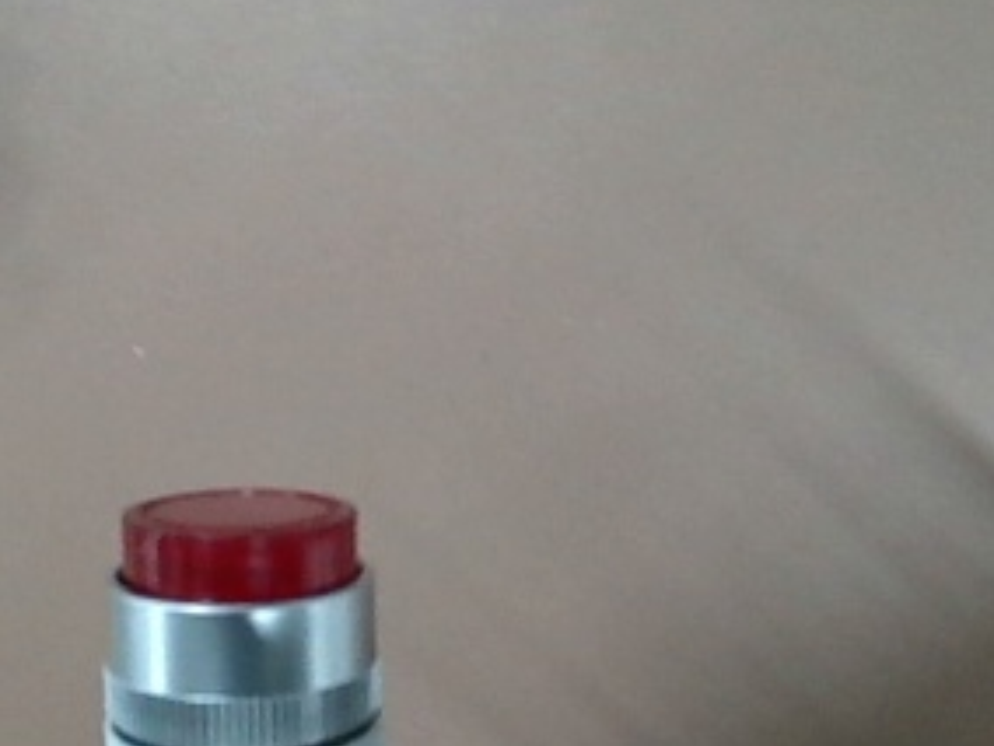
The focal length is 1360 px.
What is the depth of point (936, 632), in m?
0.43
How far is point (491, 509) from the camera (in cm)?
44.3
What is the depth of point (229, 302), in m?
0.44
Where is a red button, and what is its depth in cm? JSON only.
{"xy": [215, 544], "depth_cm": 13.2}
